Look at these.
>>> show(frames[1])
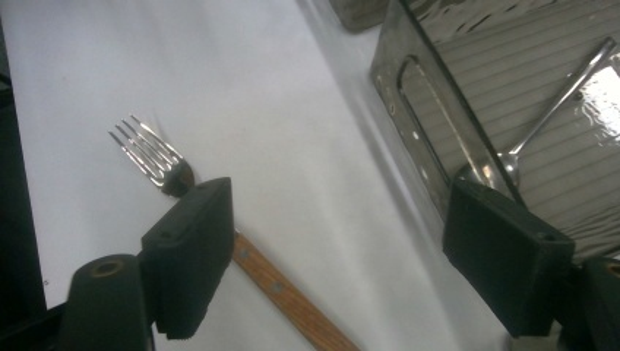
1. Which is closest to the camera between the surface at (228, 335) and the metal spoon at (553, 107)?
The surface at (228, 335).
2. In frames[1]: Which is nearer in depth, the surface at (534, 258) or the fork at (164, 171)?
The surface at (534, 258).
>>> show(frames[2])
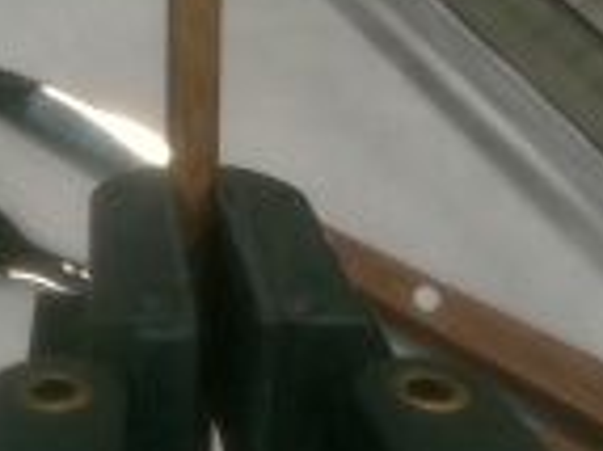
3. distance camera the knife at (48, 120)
~232 millimeters.
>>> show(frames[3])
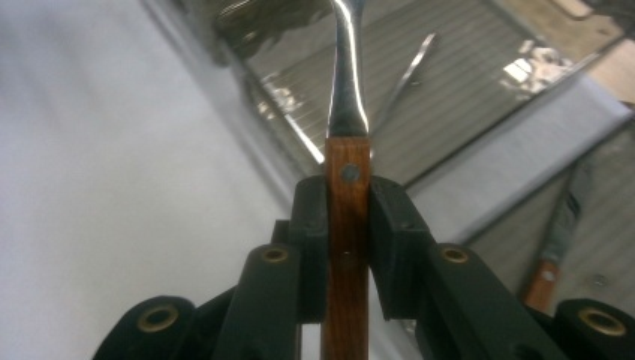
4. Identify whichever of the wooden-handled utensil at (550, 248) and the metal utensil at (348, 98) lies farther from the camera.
The wooden-handled utensil.
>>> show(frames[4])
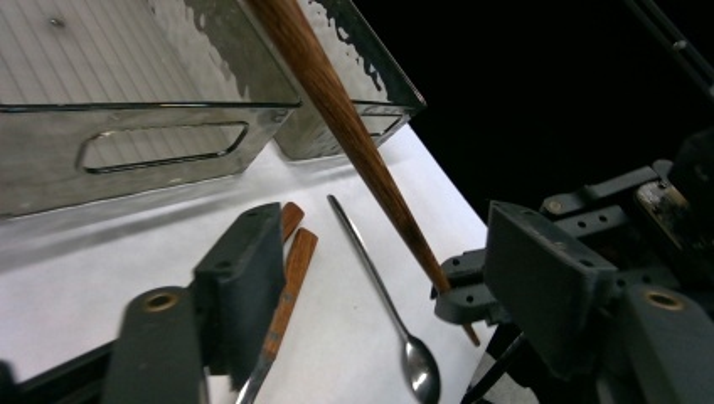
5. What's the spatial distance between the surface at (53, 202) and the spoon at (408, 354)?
~241 millimeters.
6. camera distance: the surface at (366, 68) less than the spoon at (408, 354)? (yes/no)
No.
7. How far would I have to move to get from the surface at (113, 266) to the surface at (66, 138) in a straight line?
~70 millimeters.
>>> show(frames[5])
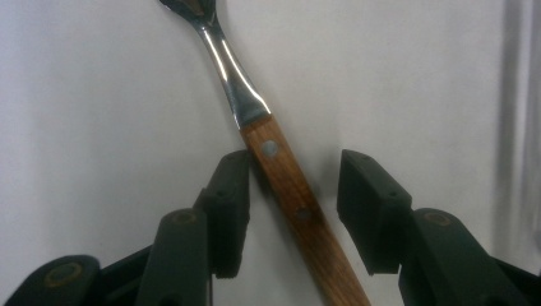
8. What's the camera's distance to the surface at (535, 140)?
~116 millimeters.
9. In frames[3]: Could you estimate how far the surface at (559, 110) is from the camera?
~266 millimeters.
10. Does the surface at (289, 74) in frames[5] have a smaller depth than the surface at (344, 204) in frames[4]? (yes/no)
Yes.
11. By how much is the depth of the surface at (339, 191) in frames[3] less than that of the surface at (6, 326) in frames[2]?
122 millimeters.
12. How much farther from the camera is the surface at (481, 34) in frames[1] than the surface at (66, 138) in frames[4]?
97 millimeters.
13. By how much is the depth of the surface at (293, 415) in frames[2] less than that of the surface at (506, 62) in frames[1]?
154 millimeters.
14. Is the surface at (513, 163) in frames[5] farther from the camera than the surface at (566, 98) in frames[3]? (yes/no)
No.
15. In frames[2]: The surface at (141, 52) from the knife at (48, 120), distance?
~33 millimeters.
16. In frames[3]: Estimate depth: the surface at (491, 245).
~227 millimeters.
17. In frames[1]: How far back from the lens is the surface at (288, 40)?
~236 millimeters.
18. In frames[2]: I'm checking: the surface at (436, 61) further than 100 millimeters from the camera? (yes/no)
Yes.
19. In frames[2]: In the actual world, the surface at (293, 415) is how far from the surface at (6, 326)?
~149 millimeters.
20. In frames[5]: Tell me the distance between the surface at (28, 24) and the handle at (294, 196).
~112 millimeters.
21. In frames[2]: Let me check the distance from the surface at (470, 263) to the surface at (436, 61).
~59 millimeters.
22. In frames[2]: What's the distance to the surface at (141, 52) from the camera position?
~247 millimeters.
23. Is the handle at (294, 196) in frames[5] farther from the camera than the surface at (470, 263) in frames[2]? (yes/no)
No.
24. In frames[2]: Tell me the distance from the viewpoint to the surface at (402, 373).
~74 millimeters.
